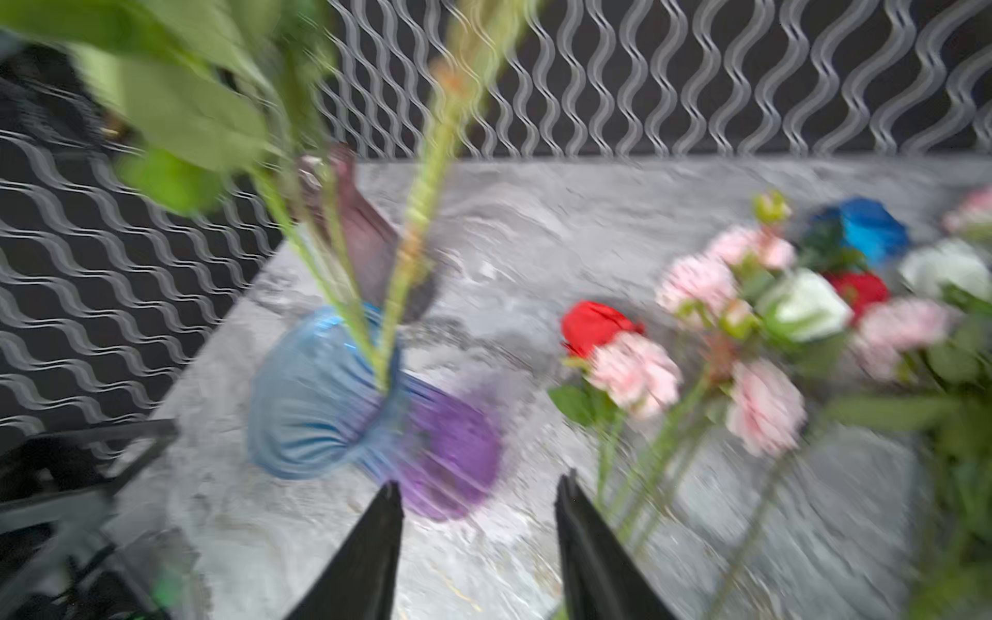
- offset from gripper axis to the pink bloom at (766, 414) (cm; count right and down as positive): 22, 10
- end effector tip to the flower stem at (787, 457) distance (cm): 33
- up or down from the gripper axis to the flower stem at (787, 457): down
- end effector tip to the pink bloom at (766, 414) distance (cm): 28
